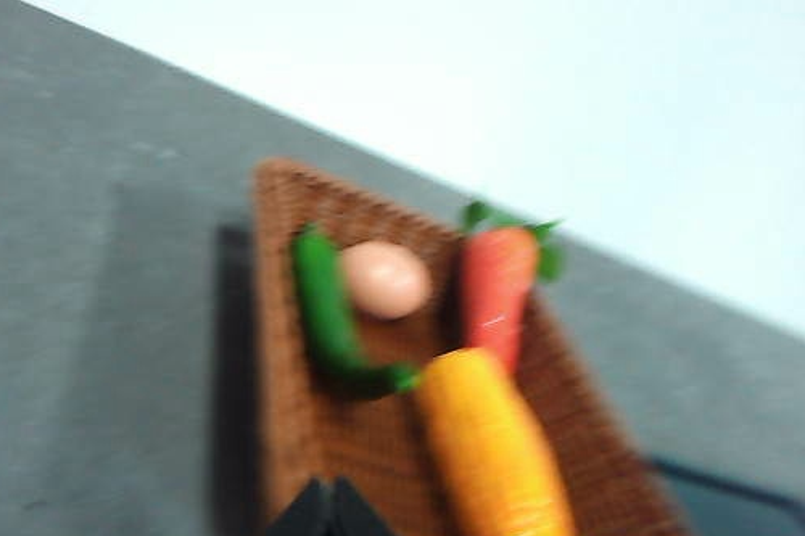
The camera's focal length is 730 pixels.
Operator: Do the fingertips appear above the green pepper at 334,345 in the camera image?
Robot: No.
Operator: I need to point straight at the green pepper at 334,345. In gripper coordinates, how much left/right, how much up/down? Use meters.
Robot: Shift 0.001 m right and 0.067 m down.
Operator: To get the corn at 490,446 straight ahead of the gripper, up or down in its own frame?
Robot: Move down.
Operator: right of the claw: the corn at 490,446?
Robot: yes
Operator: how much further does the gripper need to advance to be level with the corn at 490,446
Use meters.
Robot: Approx. 0.184 m.
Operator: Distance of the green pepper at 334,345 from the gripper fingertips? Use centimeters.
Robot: Distance is 24.2 cm.
